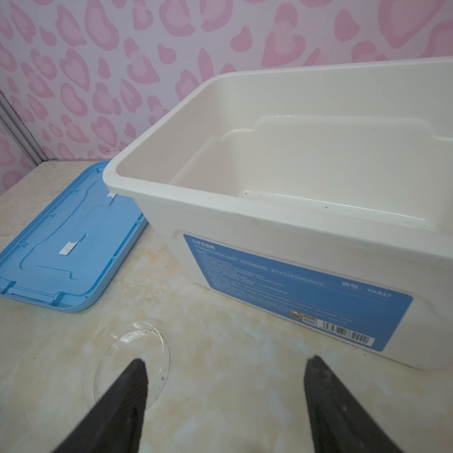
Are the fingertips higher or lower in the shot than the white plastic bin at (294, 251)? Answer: lower
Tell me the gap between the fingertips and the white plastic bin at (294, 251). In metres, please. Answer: 0.10 m
